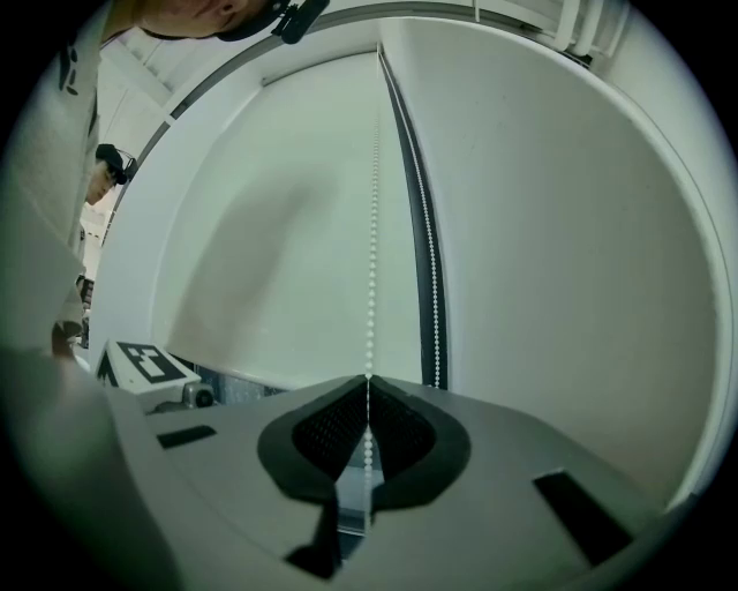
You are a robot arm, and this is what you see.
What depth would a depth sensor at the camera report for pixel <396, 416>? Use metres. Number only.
0.078
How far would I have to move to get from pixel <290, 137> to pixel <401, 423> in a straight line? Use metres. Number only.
0.527
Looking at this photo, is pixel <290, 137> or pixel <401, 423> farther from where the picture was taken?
pixel <290, 137>
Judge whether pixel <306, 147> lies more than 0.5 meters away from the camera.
No
